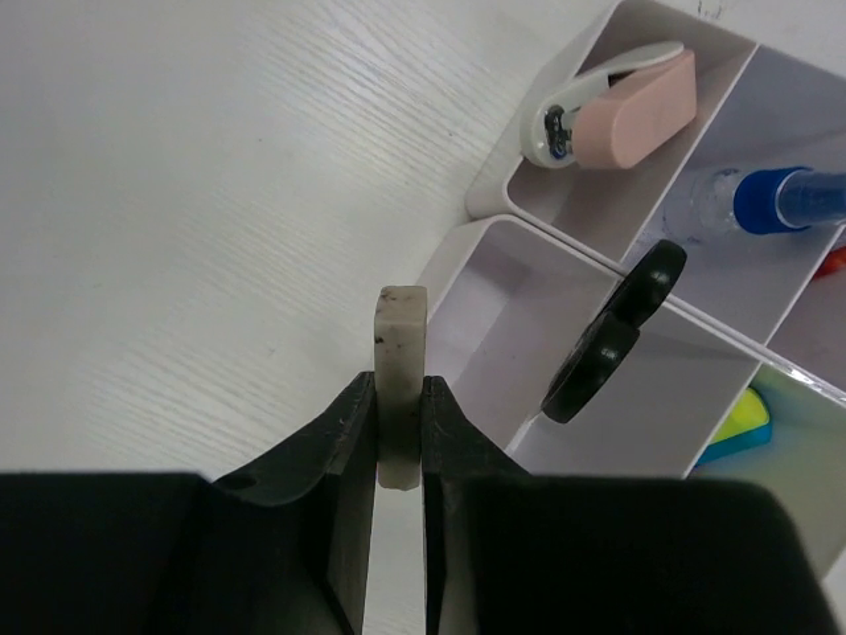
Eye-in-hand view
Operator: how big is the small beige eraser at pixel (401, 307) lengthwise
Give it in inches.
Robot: In the real world, the longest dimension of the small beige eraser at pixel (401, 307) is about 2.1 inches.
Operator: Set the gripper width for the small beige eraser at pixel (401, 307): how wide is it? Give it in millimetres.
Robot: To fit around the small beige eraser at pixel (401, 307), the fingers should spread 11 millimetres.
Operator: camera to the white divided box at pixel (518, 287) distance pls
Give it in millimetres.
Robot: The white divided box at pixel (518, 287) is at a depth of 266 millimetres.
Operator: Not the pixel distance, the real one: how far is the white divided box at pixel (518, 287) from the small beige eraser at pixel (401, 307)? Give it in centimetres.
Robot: The real-world distance between the white divided box at pixel (518, 287) and the small beige eraser at pixel (401, 307) is approximately 15.5 centimetres.
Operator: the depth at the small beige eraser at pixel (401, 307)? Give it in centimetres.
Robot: The camera is separated from the small beige eraser at pixel (401, 307) by 12.2 centimetres.
